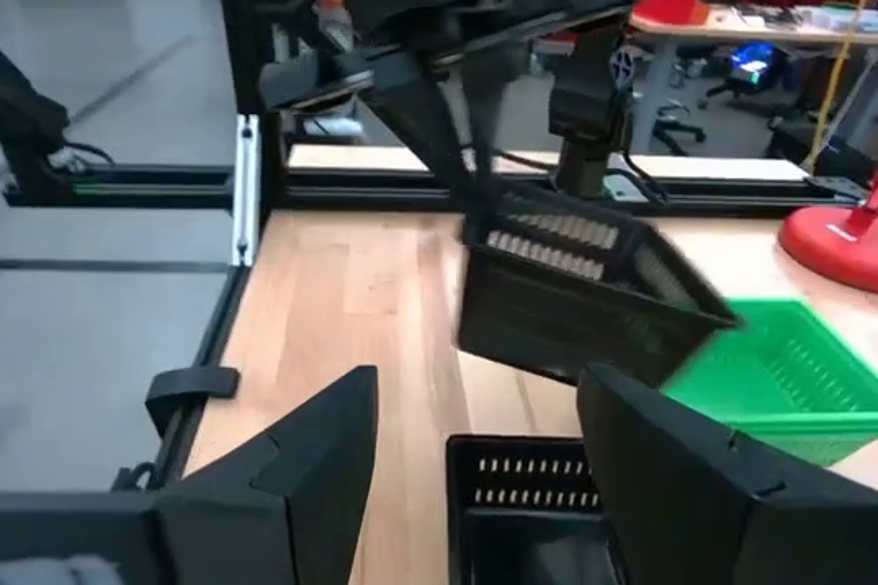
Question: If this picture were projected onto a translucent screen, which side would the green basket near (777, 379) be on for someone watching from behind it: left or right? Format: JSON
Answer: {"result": "left"}

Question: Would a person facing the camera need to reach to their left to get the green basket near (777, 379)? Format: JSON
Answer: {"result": "yes"}

